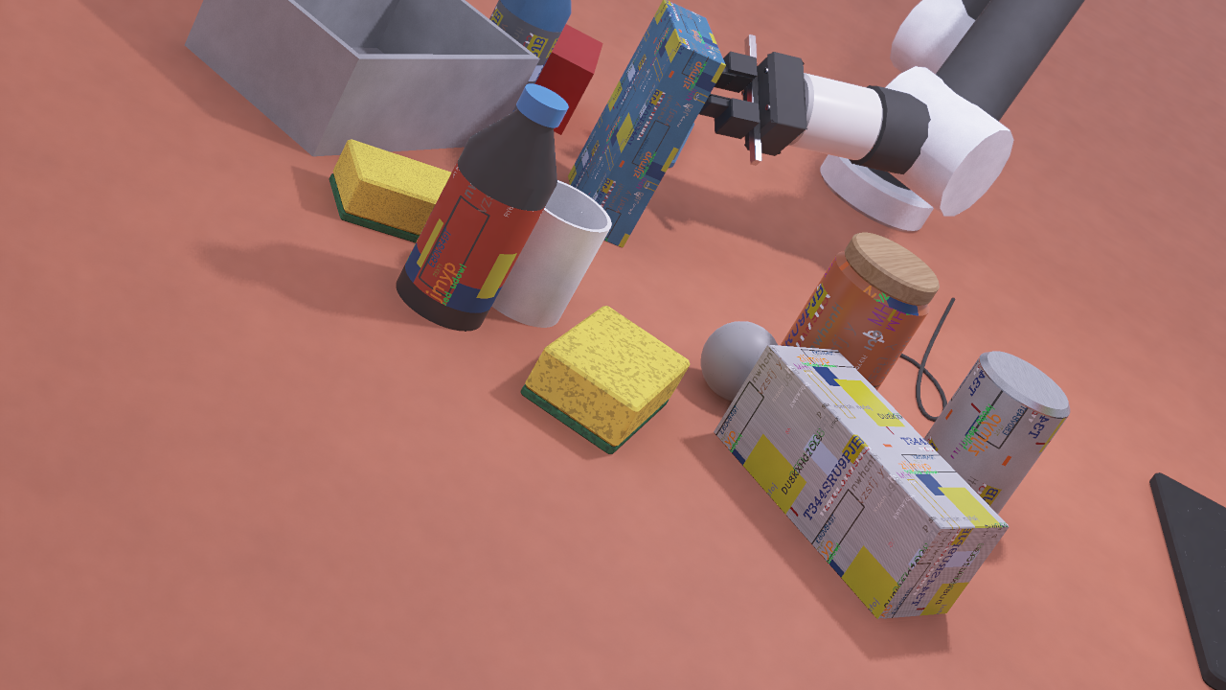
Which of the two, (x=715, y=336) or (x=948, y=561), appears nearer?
(x=948, y=561)

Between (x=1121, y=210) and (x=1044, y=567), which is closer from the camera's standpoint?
(x=1044, y=567)

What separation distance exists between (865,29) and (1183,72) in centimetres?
113.5

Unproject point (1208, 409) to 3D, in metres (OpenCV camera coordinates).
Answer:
(0.579, 0.063, 1.848)

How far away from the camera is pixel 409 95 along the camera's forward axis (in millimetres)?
1389

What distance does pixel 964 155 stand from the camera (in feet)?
5.096

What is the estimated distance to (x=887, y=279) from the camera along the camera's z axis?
1.296m

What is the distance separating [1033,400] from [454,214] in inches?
16.60

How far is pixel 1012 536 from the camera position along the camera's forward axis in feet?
4.535

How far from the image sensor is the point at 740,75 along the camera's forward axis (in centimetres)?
153.2

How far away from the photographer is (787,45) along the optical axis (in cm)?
222.6

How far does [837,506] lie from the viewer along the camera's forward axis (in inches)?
47.53

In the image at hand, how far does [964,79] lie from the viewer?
1607mm

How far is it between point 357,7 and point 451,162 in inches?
6.48

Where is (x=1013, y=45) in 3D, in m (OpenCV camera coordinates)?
(0.345, -0.258, 1.634)

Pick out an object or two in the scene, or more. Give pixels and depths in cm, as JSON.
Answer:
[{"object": "bottle", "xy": [485, 215], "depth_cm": 119.0}, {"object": "box", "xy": [859, 482], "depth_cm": 119.6}]

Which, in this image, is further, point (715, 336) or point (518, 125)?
point (715, 336)

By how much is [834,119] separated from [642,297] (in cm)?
24.8
